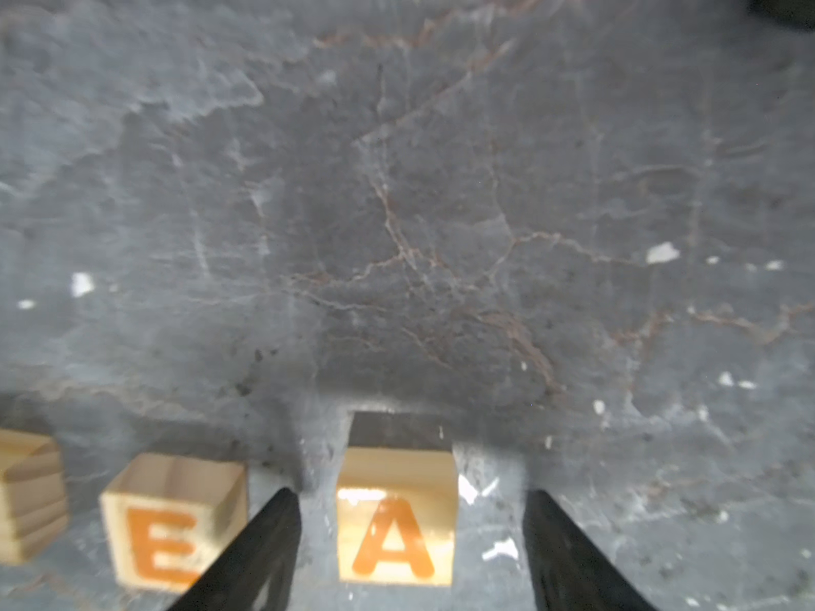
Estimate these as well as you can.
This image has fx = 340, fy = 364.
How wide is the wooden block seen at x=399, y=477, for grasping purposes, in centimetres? approximately 2.9 centimetres
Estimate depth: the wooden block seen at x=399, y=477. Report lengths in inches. approximately 3.4 inches
